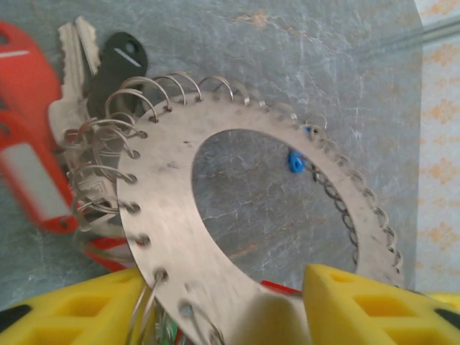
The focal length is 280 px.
Input: Suppose two copies of the red tag @ (28, 165) slid sideways at the same speed in opposite directions. Which way, left or right, is the one that exits the photo last going?
Output: Right
Input: Suppose something hits the silver key @ (72, 65) on the side opposite the flat grey disc @ (179, 215). Does the silver key @ (72, 65) move right or left in the image?
Output: Right
Input: If you rotated the image a full 360 degrees, which side of the flat grey disc @ (179, 215) would the red tag @ (28, 165) be on, left or right?
Output: Left
Input: If the image were rotated by two quarter turns, would the black tag @ (118, 57) sit on the left or right?
Output: Right
